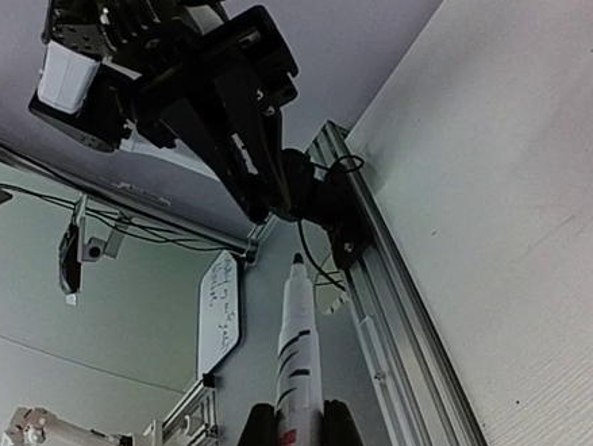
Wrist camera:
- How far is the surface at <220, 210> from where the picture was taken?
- About 35.3 in from the camera.
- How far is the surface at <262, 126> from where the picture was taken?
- About 9.7 in from the camera.
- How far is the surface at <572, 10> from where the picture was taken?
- About 16.9 in from the camera.
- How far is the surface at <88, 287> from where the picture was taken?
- About 60.1 in from the camera.
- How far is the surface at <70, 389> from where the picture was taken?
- About 72.6 in from the camera.
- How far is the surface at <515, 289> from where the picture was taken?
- About 16.0 in from the camera.
